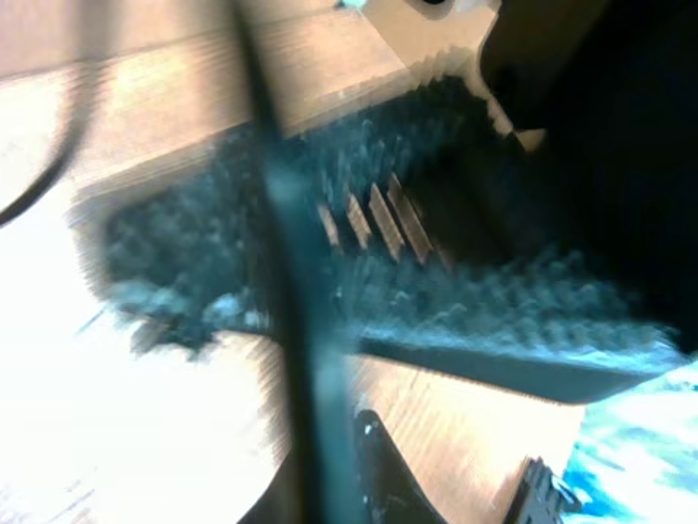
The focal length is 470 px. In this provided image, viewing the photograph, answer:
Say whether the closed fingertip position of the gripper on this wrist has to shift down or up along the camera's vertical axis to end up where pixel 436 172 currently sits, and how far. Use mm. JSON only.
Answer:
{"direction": "up", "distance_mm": 50}

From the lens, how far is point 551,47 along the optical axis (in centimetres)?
8.4

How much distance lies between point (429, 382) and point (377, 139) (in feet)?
1.872

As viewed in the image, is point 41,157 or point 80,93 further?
point 80,93

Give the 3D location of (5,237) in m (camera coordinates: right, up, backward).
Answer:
(-0.312, 0.022, -0.427)

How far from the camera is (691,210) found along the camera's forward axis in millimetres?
69

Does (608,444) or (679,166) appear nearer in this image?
(679,166)

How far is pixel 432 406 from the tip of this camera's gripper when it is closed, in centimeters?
53.7

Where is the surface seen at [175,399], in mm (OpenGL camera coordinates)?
(-163, -129, -445)

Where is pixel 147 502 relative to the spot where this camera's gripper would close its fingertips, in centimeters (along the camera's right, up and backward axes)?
(-17.0, -17.0, -30.3)

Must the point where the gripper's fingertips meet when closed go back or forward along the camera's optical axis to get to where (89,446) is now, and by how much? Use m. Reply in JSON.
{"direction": "forward", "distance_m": 0.299}

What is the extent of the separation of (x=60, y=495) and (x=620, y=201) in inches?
17.50

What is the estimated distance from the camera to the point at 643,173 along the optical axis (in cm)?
7.4

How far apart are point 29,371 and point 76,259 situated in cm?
11.0

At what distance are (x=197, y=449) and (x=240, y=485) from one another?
5.4 centimetres

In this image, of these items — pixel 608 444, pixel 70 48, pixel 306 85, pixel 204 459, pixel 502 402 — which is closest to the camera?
pixel 204 459

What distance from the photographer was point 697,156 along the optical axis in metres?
0.068

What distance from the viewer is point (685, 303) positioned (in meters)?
0.070

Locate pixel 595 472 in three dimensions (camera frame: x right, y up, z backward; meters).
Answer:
(0.615, -0.523, -1.162)

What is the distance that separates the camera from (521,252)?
0.077m

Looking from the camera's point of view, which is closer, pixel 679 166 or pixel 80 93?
pixel 679 166

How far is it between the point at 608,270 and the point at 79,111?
1.907ft

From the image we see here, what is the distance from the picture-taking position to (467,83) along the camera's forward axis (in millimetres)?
91

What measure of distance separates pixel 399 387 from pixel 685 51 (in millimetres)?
549

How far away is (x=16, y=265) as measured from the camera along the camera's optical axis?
0.423m

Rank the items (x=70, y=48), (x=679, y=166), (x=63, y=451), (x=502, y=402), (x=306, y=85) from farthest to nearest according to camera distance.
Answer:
(x=306, y=85) → (x=502, y=402) → (x=70, y=48) → (x=63, y=451) → (x=679, y=166)

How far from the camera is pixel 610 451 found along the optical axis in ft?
3.624
